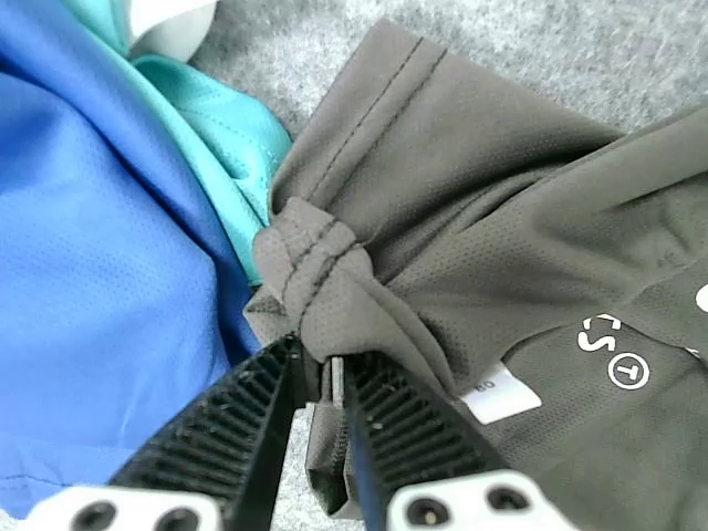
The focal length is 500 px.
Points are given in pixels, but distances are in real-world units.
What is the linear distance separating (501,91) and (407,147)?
0.088 feet

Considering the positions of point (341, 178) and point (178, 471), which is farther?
point (341, 178)

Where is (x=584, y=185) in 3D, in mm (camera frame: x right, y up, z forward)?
(61, 19, 127)

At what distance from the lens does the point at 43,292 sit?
4.71 inches

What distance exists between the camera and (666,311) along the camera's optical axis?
146 millimetres

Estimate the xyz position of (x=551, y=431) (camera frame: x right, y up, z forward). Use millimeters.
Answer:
(64, -52, 153)

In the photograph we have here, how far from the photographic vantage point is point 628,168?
0.418 ft

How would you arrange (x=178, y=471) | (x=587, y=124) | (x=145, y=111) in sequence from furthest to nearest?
(x=587, y=124) → (x=145, y=111) → (x=178, y=471)

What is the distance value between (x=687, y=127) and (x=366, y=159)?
3.14 inches

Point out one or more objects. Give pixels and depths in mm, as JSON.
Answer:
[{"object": "teal shirt", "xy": [216, 116], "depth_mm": 130}]

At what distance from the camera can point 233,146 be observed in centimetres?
12.8

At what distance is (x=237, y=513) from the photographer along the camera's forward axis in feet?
0.246

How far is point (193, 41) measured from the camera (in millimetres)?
129

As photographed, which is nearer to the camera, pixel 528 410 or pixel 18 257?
pixel 18 257

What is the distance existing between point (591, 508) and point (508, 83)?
0.132 m

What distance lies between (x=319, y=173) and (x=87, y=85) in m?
0.055

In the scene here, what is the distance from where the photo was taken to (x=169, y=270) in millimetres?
117

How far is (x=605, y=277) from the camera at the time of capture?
138 millimetres
